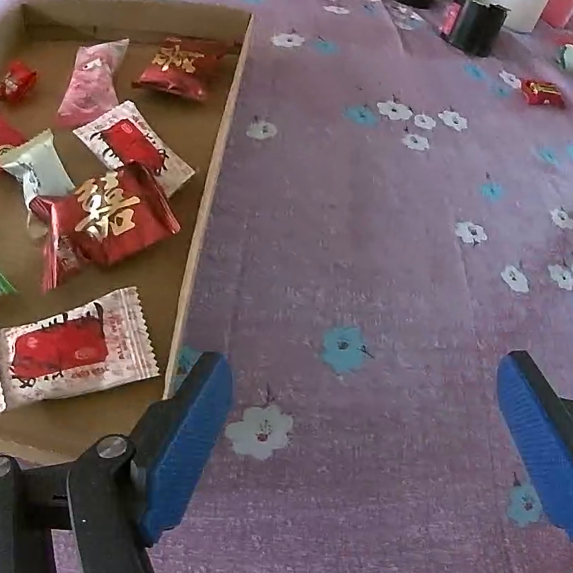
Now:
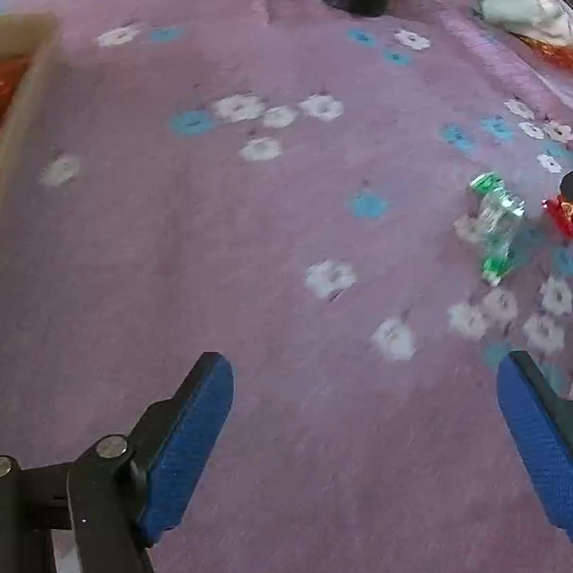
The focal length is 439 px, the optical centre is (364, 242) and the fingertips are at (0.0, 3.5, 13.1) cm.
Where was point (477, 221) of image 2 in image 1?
[565, 214]
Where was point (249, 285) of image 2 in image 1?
[416, 229]
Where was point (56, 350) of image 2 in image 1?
[273, 257]
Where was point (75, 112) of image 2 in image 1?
[265, 90]
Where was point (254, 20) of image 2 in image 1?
[393, 47]
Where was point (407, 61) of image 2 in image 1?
[509, 95]
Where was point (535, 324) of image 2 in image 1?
out of view
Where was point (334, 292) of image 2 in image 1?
[474, 241]
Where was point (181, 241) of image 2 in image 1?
[364, 194]
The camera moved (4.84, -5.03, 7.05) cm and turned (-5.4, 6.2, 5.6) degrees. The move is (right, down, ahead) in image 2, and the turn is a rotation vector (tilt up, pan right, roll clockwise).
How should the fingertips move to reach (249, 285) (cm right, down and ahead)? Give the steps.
In image 1: (416, 229)
Lens distortion: small
Without the rotation = (416, 229) rotated by (5.4, -6.2, -5.6) degrees = (365, 185)
Parallax in x = 365 - 249 = 116 px
Pixels from centre = 365 - 364 = 1 px
Depth = (focal length * move right - pixels from centre * move ahead) / parallax = (439 * 4.84 - 1 * 7.05) / 116 = (2124.76 - 7.05) / 116 = 2117.71 / 116 = 18.3 cm
Right of the camera = (x - centre x) * depth / focal length = (249 - 364) * 18.3 / 439 = -4.8 cm
Down from the camera = (y - centre y) * depth / focal length = (285 - 242) * 18.3 / 439 = 1.8 cm
From the fingertips = (right, down, depth) - fingertips = (-4.8, 1.8, 18.3) - (0.0, 3.5, 13.1) = (-4.8, -1.7, 5.2) cm
If I closed now, would that point be between the fingertips? no
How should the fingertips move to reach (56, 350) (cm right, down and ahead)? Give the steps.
In image 1: (273, 257)
Lens distortion: too large to triangulate
Estimated depth ≈ 13.2 cm
Right of the camera ≈ -11.7 cm
Down from the camera ≈ 4.1 cm
From the fingertips = (right, down, depth) - fingertips = (-11.7, 4.1, 13.2) - (0.0, 3.5, 13.1) = (-11.7, 0.6, 0.1) cm
If I closed now, would that point be between the fingertips? no
